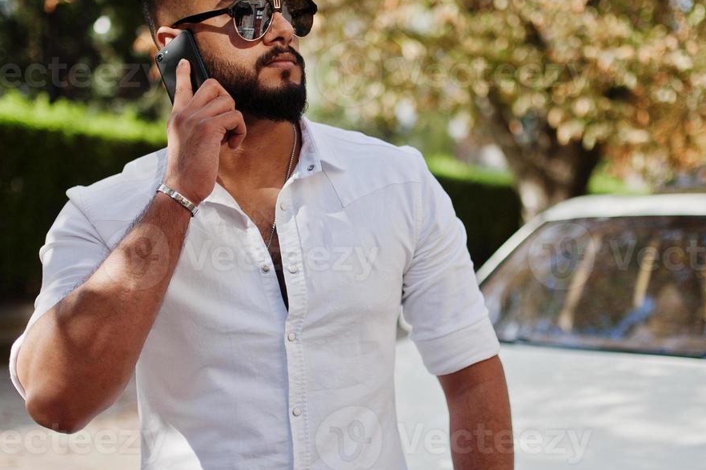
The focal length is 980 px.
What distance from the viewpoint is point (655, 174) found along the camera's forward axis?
15.4 m

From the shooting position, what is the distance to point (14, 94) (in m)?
12.8

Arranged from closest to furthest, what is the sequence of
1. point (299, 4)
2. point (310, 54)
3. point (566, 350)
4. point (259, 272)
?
point (259, 272), point (299, 4), point (566, 350), point (310, 54)

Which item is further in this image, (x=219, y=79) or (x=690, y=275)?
(x=690, y=275)

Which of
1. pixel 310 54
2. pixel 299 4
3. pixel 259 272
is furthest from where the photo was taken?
pixel 310 54

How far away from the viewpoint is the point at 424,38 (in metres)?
9.97

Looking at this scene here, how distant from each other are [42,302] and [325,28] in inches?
423

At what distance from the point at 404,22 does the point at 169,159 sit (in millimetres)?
8508

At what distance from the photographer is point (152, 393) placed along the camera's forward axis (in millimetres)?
1745

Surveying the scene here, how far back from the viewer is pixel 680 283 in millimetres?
3883

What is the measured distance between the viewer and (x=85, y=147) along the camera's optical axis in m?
13.1

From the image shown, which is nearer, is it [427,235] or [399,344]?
[427,235]

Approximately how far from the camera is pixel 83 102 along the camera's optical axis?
2667 centimetres

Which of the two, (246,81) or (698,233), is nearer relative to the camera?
(246,81)

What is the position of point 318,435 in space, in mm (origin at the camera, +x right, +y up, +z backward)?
(-59, -347, -1686)

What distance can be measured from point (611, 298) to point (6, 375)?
265 inches

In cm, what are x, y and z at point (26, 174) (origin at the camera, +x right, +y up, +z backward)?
(-398, 73, -1224)

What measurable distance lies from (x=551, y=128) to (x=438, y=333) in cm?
999

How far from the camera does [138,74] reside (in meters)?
24.0

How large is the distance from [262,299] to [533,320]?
7.76 feet

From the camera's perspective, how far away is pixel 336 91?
11.2 m

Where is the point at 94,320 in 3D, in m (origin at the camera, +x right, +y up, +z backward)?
(-0.40, -0.13, -1.54)

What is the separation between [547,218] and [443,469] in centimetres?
193
